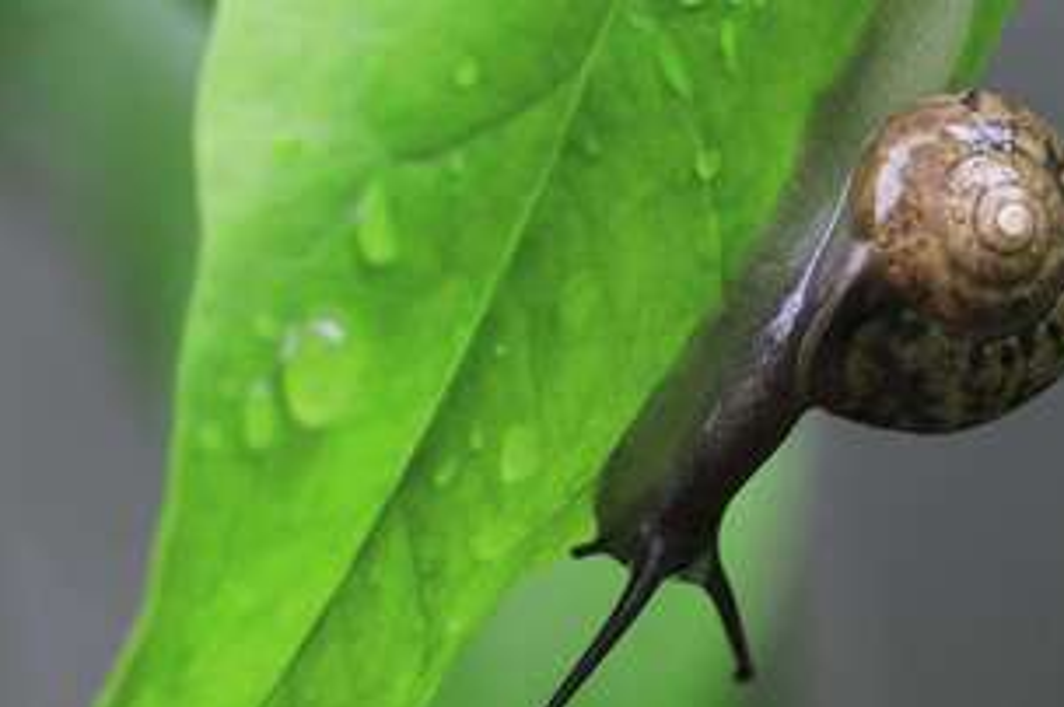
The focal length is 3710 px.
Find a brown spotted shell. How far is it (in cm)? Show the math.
Location: (964, 267)
Edge pixels: (901, 428), (1023, 110)
Size in the image = sqrt((1023 - 901)^2 + (428 - 110)^2) = 341 px
Physical size ≈ 1.4 cm
Distance = focal length * physical size / size in the image = 3710 * 1.4 / 341 = 15.2 cm
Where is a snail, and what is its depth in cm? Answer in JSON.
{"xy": [862, 337], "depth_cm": 15.4}
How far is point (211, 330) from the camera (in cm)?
10.6
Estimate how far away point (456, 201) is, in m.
0.12
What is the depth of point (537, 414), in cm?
12.1
